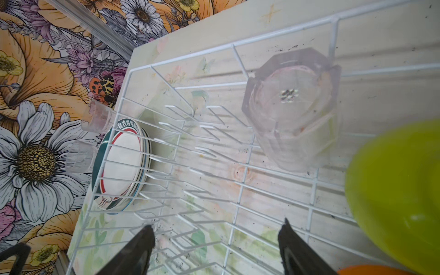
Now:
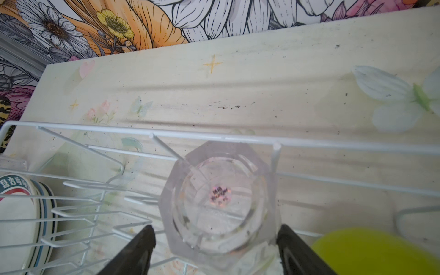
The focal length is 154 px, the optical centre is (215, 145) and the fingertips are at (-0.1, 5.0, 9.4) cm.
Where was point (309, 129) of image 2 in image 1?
[376, 51]
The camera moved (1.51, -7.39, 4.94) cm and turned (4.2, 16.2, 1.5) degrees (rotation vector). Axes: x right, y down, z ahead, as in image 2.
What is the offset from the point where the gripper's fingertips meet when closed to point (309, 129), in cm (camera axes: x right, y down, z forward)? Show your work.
In image 1: (376, 51)
Lens distortion: small, but non-square pixels can throw off triangulation
Depth by eye ≈ 18.4 cm
Right of the camera = (x - centre x) * depth / focal length = (309 - 215) * 18.4 / 154 = 11.2 cm
Down from the camera = (y - centre y) * depth / focal length = (129 - 145) * 18.4 / 154 = -1.9 cm
Offset = (right, down, depth) - fingertips = (11.2, -1.9, 18.4) - (-0.1, 5.0, 9.4) = (11.3, -6.9, 9.0) cm
Between the fingers? no
